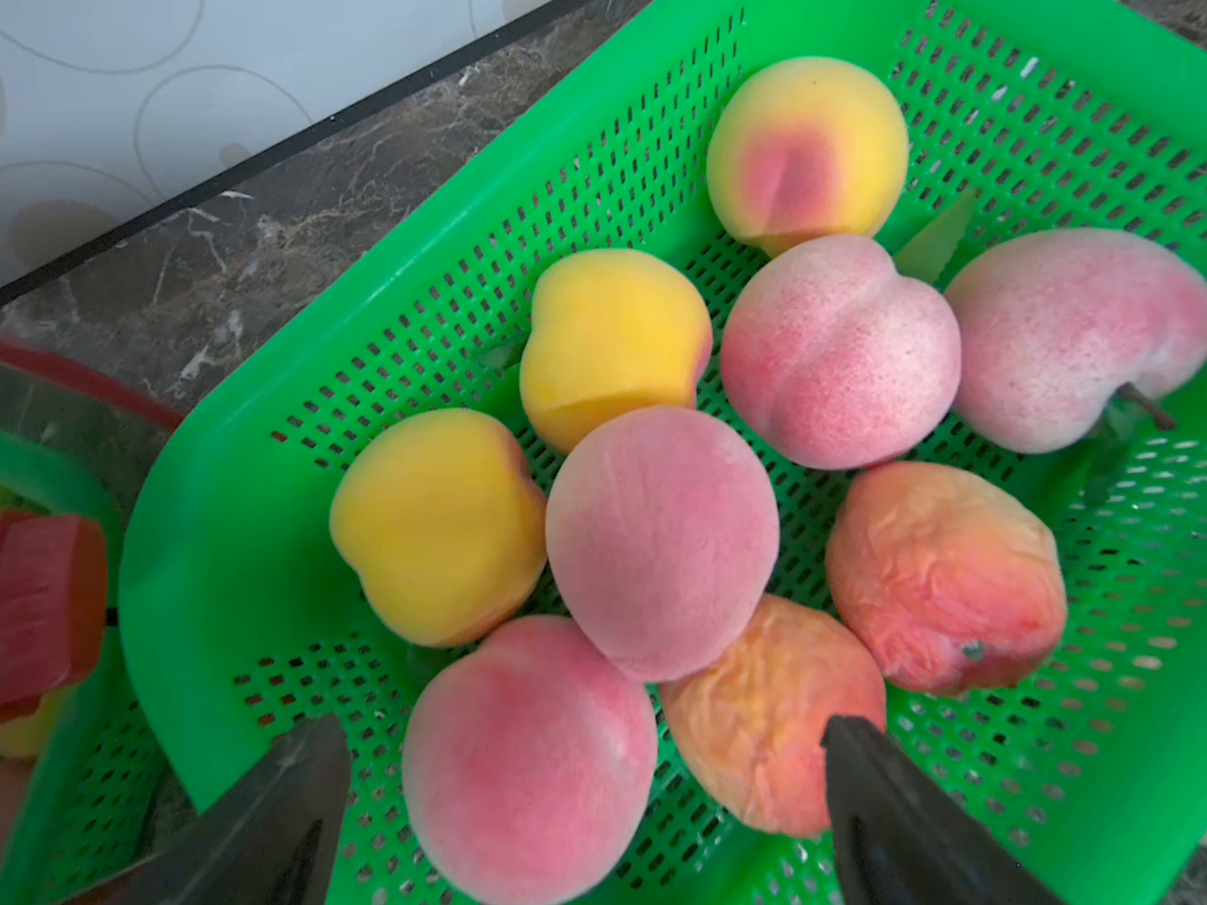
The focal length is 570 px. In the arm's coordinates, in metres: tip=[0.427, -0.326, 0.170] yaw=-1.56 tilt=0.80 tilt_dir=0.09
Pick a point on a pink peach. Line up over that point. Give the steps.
Pink peach: pixel (531, 760)
Spot straight below the gripper: (603, 690)
Gap right in the picture ≈ -0.020 m
Gap up in the picture ≈ -0.016 m
Picture right, in the arm's axes = (cos(yaw), sin(yaw)) = (cos(-1.56), sin(-1.56)) = (0.011, -1.000)
Picture up, in the arm's axes = (-sin(yaw), cos(yaw)) = (1.000, 0.011)
Move = gap right × picture right + gap up × picture up = -0.020 × (0.011, -1.000) + (-0.016) × (1.000, 0.011) = (-0.016, 0.020) m
Target = tip + move = (0.427, -0.326) + (-0.016, 0.020) = (0.411, -0.306) m
Length of the move = √((-0.016)² + 0.020²) = 0.026 m
Lined up to begin with (within 0.02 m)? 0.026 ≥ 0.02, so no
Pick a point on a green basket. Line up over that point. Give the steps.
Green basket: pixel (200, 584)
Spot straight below the gripper: (603, 690)
Gap right in the picture ≈ -0.128 m
Gap up in the picture ≈ 0.029 m
Picture right, in the arm's axes = (cos(yaw), sin(yaw)) = (cos(-1.56), sin(-1.56)) = (0.011, -1.000)
Picture up, in the arm's axes = (-sin(yaw), cos(yaw)) = (1.000, 0.011)
Move = gap right × picture right + gap up × picture up = -0.128 × (0.011, -1.000) + 0.029 × (1.000, 0.011) = (0.028, 0.128) m
Target = tip + move = (0.427, -0.326) + (0.028, 0.128) = (0.455, -0.198) m
Length of the move = √(0.028² + 0.128²) = 0.131 m
Lined up to begin with (within 0.02 m)? 0.131 ≥ 0.02, so no
